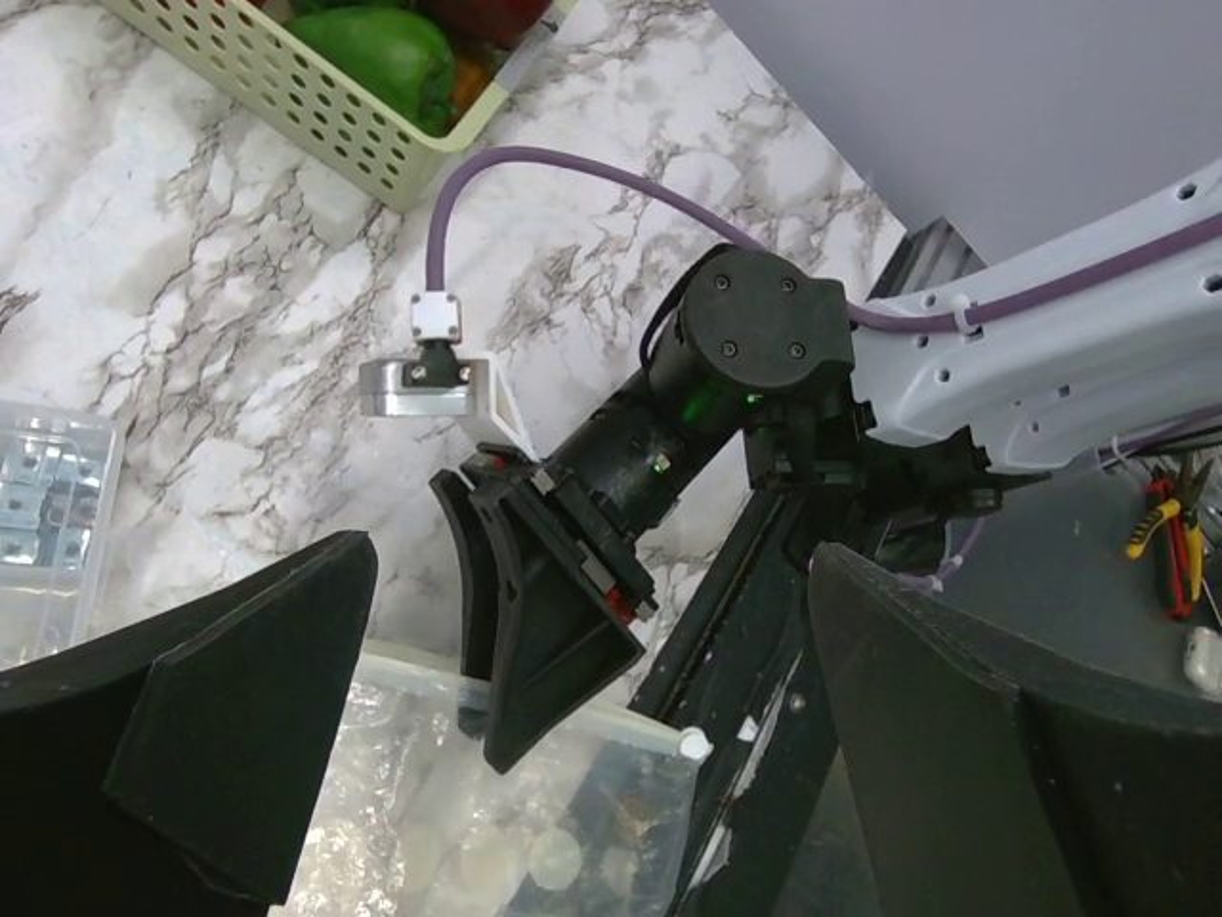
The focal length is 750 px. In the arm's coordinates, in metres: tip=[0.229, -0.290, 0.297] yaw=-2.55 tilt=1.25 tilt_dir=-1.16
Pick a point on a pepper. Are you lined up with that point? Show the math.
Pepper: at (388, 48)
Spot straight below the gripper: (349, 659)
Error right in the image ≈ -0.029 m, after correcting for the viewing angle (in raw pixels, the point is right of the landing spot)
Error up in the image ≈ 0.294 m
Image right, in the arm's axes = (cos(yaw), sin(yaw)) = (cos(-2.55), sin(-2.55)) = (-0.830, -0.558)
Image up, in the arm's axes = (-sin(yaw), cos(yaw)) = (0.558, -0.830)
Move = error right · image right + error up · image up = -0.029 · (-0.830, -0.558) + 0.294 · (0.558, -0.830) = (0.188, -0.228) m
New position = tip + move = (0.229, -0.290) + (0.188, -0.228) = (0.417, -0.518) m
Distance to move = √(0.188² + (-0.228)²) = 0.296 m
Lined up (within 0.02 m)? 0.296 ≥ 0.02, so no
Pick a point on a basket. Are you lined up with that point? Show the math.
Basket: at (222, 39)
Spot straight below the gripper: (349, 659)
Error right in the image ≈ -0.105 m
Error up in the image ≈ 0.301 m
Image right, in the arm's axes = (cos(yaw), sin(yaw)) = (cos(-2.55), sin(-2.55)) = (-0.830, -0.558)
Image up, in the arm's axes = (-sin(yaw), cos(yaw)) = (0.558, -0.830)
Move = error right · image right + error up · image up = -0.105 · (-0.830, -0.558) + 0.301 · (0.558, -0.830) = (0.255, -0.191) m
New position = tip + move = (0.229, -0.290) + (0.255, -0.191) = (0.484, -0.481) m
Distance to move = √(0.255² + (-0.191)²) = 0.319 m
Lined up (within 0.02 m)? 0.319 ≥ 0.02, so no
